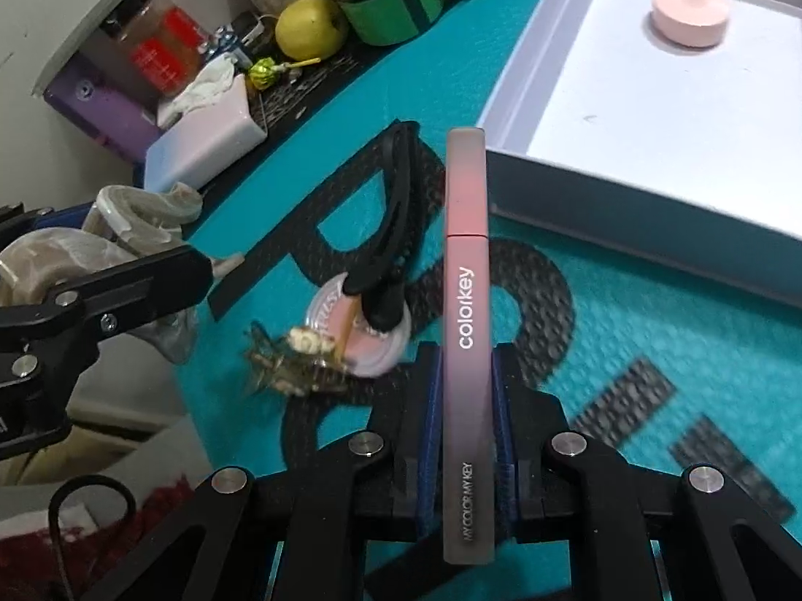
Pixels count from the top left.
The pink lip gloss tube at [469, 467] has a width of 1.2 centimeters.
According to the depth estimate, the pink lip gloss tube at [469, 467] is 10.6 centimeters from the camera.
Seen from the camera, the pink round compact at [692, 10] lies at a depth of 21.9 centimeters.
